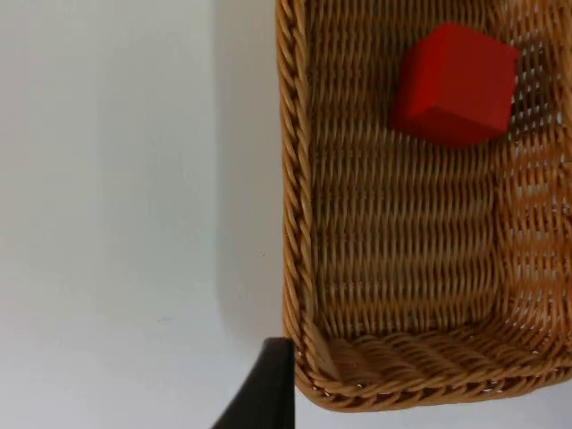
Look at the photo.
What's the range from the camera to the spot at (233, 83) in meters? 0.339
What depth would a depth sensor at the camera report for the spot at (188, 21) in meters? 0.334
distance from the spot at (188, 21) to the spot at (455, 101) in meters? 0.165
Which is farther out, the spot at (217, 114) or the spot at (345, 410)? spot at (217, 114)
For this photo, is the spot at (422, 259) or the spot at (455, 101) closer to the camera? spot at (455, 101)
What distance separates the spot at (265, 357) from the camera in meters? 0.135
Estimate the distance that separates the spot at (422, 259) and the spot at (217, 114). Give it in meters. 0.156
